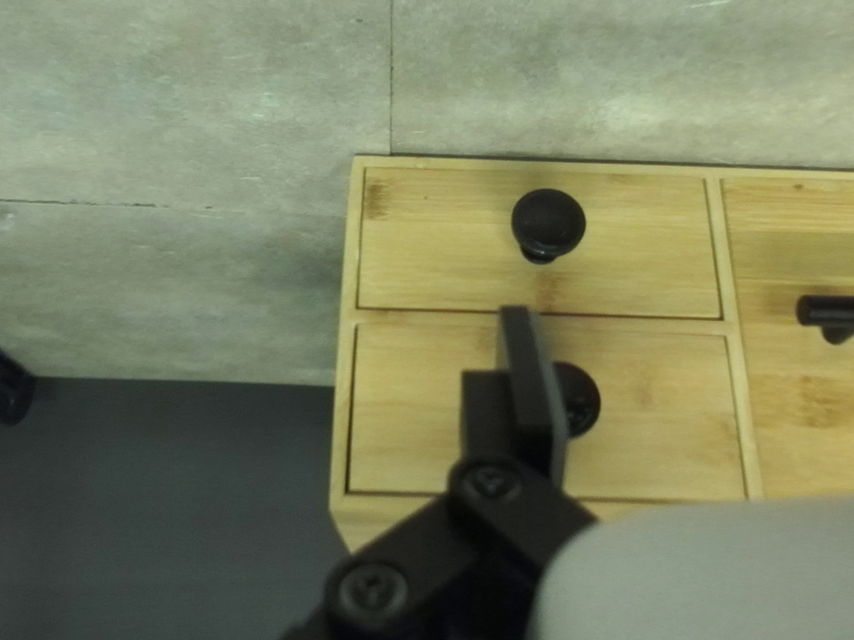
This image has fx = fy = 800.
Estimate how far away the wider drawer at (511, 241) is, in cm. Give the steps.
Actual size ≈ 15.3 cm
Edge pixels: (360, 237), (711, 247)
Size in pixels = √((711 - 360)² + (247 - 237)²) = 351 px
Distance = focal length × actual size / size in pixels = 800 × 15.3 / 351 = 34.9 cm
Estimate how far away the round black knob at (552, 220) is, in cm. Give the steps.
Actual size ≈ 2.9 cm
Edge pixels: (516, 239), (580, 207)
Size in pixels = √((580 - 516)² + (239 - 207)²) = 72 px
Distance = focal length × actual size / size in pixels = 800 × 2.9 / 72 = 32.2 cm
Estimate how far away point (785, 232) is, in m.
0.35
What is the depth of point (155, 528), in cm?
68.4
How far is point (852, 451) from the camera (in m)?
0.32
